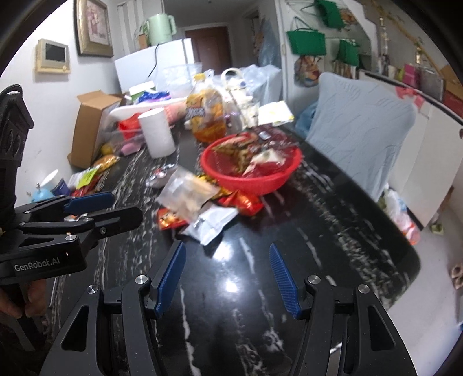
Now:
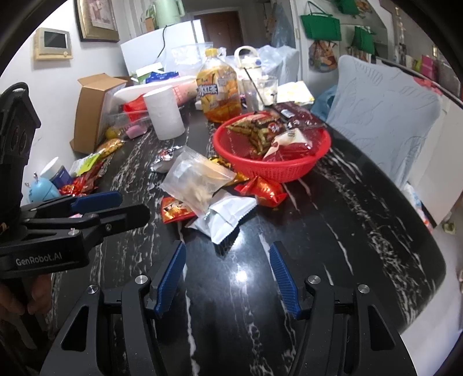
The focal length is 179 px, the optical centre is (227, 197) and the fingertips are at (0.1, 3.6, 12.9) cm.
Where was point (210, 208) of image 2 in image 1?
[199, 217]
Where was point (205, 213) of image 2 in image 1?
[195, 221]
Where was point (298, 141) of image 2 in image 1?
[271, 160]
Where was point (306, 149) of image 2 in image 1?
[278, 167]
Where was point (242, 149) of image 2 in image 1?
[226, 167]
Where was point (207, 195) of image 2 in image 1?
[196, 207]
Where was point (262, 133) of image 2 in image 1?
[242, 153]
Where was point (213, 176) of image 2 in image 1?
[201, 191]
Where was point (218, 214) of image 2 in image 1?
[206, 221]
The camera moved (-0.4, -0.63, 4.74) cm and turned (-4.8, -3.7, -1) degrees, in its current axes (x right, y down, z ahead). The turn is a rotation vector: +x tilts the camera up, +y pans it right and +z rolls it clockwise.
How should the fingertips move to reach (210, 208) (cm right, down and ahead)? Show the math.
Same point in image 1: (199, 217)
Lens distortion: small
Without the rotation = (199, 217) rotated by (4.8, 3.7, 1) degrees = (211, 201)
Shift in y = 201 − 208 = -7 px, too small to triangulate
Depth ≈ 20.3 cm
Right of the camera = (x − centre x) × depth ÷ focal length = (210 − 227) × 20.3 ÷ 179 = -1.9 cm
Down from the camera = (y − centre y) × depth ÷ focal length = (208 − 197) × 20.3 ÷ 179 = 1.2 cm
Offset = (right, down, depth) − fingertips = (-1.9, 1.2, 20.3) − (0.1, 3.6, 12.9) = (-2.0, -2.4, 7.4) cm
Between the fingers? no
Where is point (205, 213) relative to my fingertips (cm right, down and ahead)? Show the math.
Same point in image 1: (195, 221)
Lens distortion: small
Without the rotation = (195, 221) rotated by (4.8, 3.7, 1) degrees = (207, 205)
Shift in y = 205 − 213 = -8 px, too small to triangulate
Depth ≈ 20.6 cm
Right of the camera = (x − centre x) × depth ÷ focal length = (205 − 227) × 20.6 ÷ 179 = -2.5 cm
Down from the camera = (y − centre y) × depth ÷ focal length = (213 − 197) × 20.6 ÷ 179 = 1.8 cm
Offset = (right, down, depth) − fingertips = (-2.5, 1.8, 20.6) − (0.1, 3.6, 12.9) = (-2.6, -1.8, 7.7) cm
Between the fingers? no
